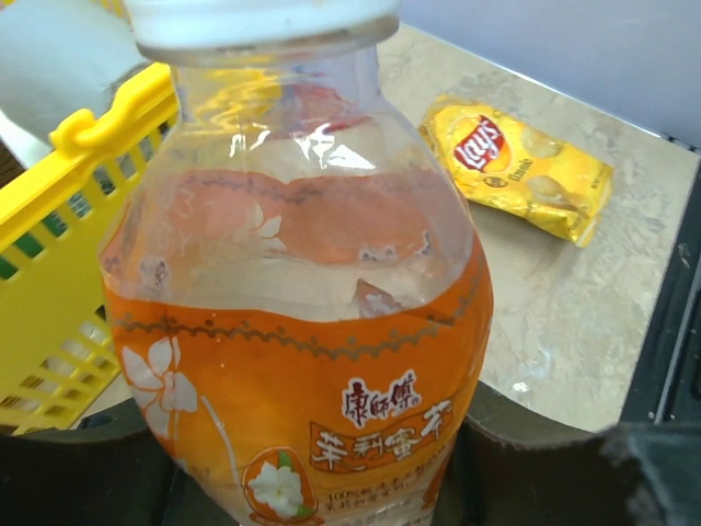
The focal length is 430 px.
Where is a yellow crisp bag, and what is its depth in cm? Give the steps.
Pixel: (507, 167)
Endpoints: (420, 127), (603, 207)
Size in pixels = sqrt((603 - 420)^2 + (207 - 127)^2) = 200 px
Physical size ≈ 22.0 cm
Distance from the camera = focal length * physical size / size in pixels = 430 * 22.0 / 200 = 47.3 cm
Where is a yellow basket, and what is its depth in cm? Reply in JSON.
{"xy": [59, 362], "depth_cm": 28.7}
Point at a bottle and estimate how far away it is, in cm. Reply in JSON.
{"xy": [296, 273], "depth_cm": 5.8}
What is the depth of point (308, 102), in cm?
6.3
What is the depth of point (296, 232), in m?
0.06
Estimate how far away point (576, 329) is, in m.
0.42
